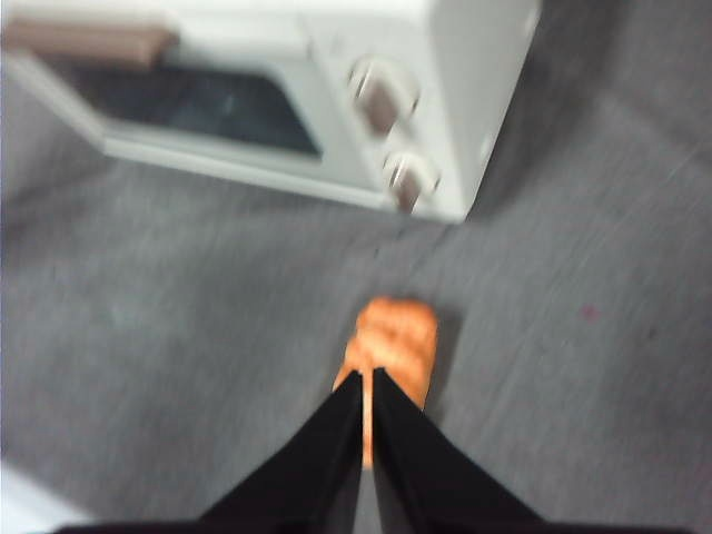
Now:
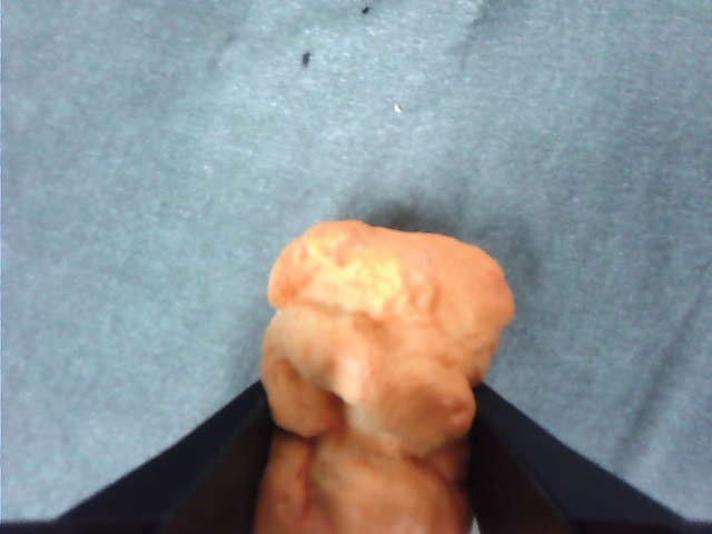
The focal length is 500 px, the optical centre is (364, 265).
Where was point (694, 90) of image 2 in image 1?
[523, 264]
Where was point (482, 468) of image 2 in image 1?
on the gripper
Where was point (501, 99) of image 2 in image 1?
[448, 267]
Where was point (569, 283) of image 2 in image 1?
[472, 336]
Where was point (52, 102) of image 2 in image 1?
[282, 269]
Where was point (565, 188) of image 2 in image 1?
[471, 300]
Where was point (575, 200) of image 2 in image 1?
[475, 305]
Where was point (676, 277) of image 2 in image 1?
[515, 334]
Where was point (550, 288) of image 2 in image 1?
[464, 338]
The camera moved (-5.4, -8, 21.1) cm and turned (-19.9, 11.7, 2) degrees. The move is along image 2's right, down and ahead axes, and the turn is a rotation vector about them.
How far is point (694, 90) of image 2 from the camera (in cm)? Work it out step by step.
In image 1: (523, 264)
Lens distortion: small
Corrected for the turn = (523, 264) rotated by (19.9, -11.7, -2) degrees = (418, 82)
Shift in x = 418 - 694 = -276 px
Pixels from centre = 418 - 364 = 54 px
Depth = (focal length * move right - pixels from centre * move ahead) / shift = (500 * (-5.4) - 54 * 21.1) / (-276) = (-2700 - 1139.4) / (-276) = -3839.4 / (-276) = 13.9 cm
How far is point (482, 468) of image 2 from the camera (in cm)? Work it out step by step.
In image 1: it moves with the camera, so can't triangulate
Depth ~ 9.8 cm
